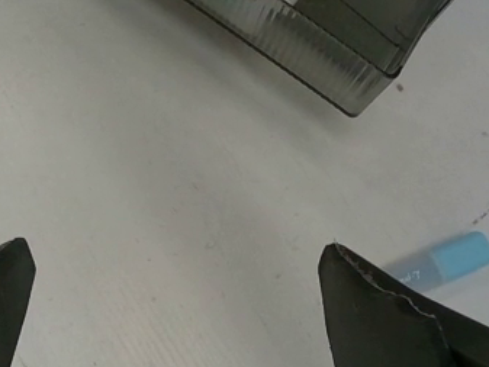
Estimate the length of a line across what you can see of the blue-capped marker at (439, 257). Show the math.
Actual size ≈ 2.5 cm
Edge pixels: (434, 245), (449, 281)
Size in pixels = √((449 − 434)² + (281 − 245)²) = 39 px
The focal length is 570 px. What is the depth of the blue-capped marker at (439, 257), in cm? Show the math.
Depth = focal length × actual size / size in pixels = 570 × 2.5 / 39 = 36.5 cm
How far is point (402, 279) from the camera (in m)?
0.365
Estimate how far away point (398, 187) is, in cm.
39.6
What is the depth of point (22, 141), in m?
0.360
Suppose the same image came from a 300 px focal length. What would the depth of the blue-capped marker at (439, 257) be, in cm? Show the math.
Depth = focal length × actual size / size in pixels = 300 × 2.5 / 39 = 19.2 cm
